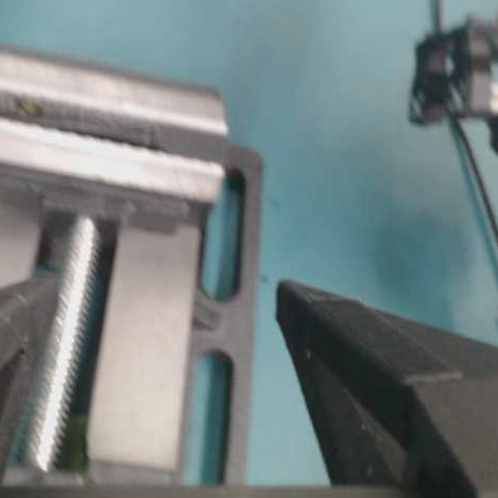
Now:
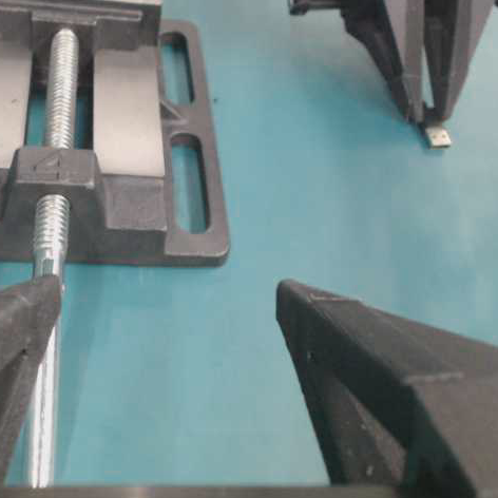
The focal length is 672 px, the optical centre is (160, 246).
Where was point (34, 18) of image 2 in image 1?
[46, 202]
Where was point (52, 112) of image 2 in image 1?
[45, 382]
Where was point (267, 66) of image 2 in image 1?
[338, 226]
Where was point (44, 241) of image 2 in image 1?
out of view
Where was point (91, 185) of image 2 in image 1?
out of view
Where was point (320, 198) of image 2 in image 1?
hidden
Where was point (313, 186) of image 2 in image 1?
hidden
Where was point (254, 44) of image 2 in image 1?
[329, 185]
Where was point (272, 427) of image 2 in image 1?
out of view
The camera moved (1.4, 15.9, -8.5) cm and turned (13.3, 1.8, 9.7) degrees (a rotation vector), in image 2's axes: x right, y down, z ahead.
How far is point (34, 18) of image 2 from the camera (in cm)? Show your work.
Same point in image 1: (46, 202)
Lens distortion: small
Without the rotation = (46, 202) rotated by (-13.3, -1.8, -9.7) degrees = (30, 381)
Shift in y = 381 - 18 = 363 px
Pixels from centre = 381 - 246 = 135 px
Depth = (focal length × move down - pixels from centre × move ahead) / shift = (672 × 15.9 - 135 × (-8.5)) / 363 = (10684.8 - (-1147.5)) / 363 = 11832.3 / 363 = 32.6 cm
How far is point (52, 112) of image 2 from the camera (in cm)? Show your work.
Same point in image 1: (45, 382)
Lens distortion: small
Without the rotation = (45, 382) rotated by (-13.3, -1.8, -9.7) degrees = (53, 578)
Shift in y = 578 - 112 = 466 px
Pixels from centre = 578 - 246 = 332 px
Depth = (focal length × move down - pixels from centre × move ahead) / shift = (672 × 15.9 - 332 × (-8.5)) / 466 = (10684.8 - (-2822)) / 466 = 13506.8 / 466 = 29.0 cm
